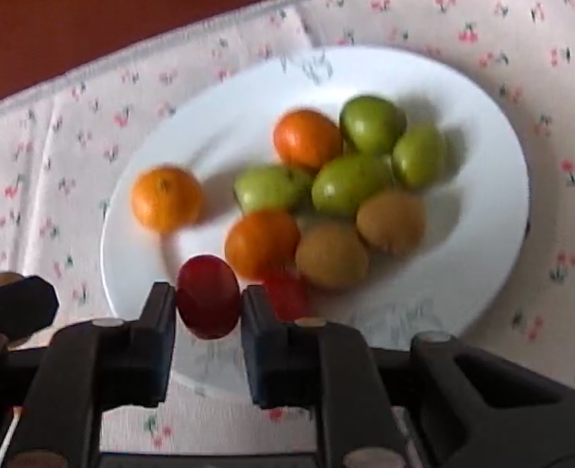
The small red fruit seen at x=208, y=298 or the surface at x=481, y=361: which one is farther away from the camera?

the small red fruit seen at x=208, y=298

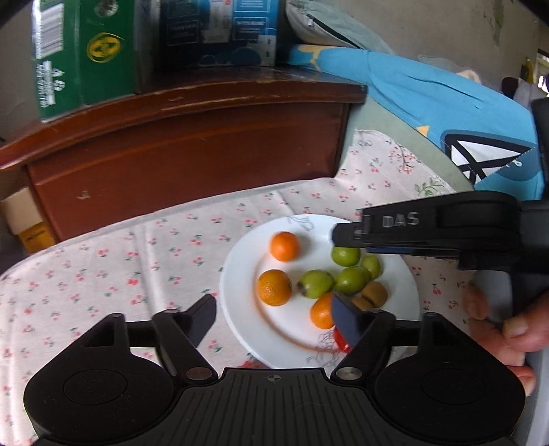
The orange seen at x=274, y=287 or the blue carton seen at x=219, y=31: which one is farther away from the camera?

the blue carton

